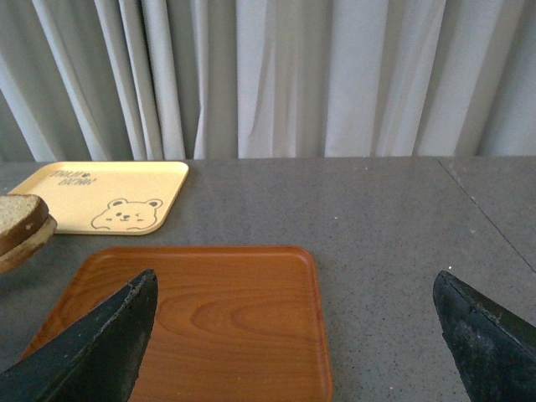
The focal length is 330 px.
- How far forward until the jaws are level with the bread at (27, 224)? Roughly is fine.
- 24 centimetres.
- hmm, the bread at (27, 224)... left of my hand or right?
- Left.
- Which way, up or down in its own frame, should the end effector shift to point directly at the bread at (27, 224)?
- Down.
